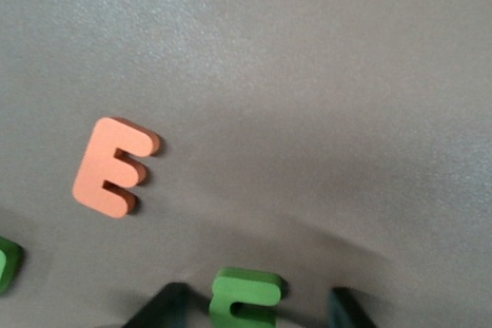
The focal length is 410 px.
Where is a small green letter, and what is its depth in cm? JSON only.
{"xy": [236, 286], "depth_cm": 14.3}
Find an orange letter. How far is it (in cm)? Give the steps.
Pixel: (105, 169)
Edges: (96, 209), (132, 123)
Size in pixels = sqrt((132 - 96)^2 + (209 - 123)^2) = 93 px
Real size: about 3.2 cm
Distance from the camera = focal length * real size / size in pixels = 410 * 3.2 / 93 = 14.1 cm
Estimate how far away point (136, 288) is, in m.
0.153
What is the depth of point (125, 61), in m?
0.140
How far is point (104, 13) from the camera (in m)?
0.137
